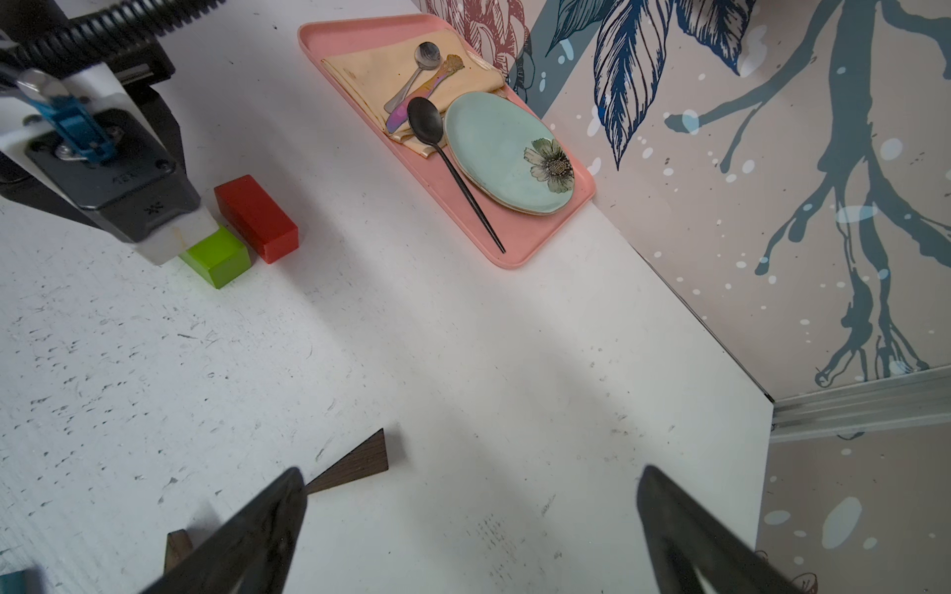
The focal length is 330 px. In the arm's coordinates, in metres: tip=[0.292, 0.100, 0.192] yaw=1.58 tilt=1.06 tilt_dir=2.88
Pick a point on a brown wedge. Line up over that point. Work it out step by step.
Brown wedge: pixel (359, 461)
Spot straight below the gripper: (363, 495)
Offset right in the image ≈ -0.011 m
Offset up in the image ≈ 0.018 m
Image right, in the arm's axes = (cos(yaw), sin(yaw)) = (cos(1.58), sin(1.58)) = (-0.009, 1.000)
Image up, in the arm's axes = (-sin(yaw), cos(yaw)) = (-1.000, -0.009)
Move = offset right · image right + offset up · image up = -0.011 · (-0.009, 1.000) + 0.018 · (-1.000, -0.009) = (-0.018, -0.011) m
Target = tip + move = (0.292, 0.100) + (-0.018, -0.011) = (0.274, 0.089) m
Distance to move = √((-0.018)² + (-0.011)²) = 0.021 m
Lined up already (within 0.02 m)? 0.021 ≥ 0.02, so no
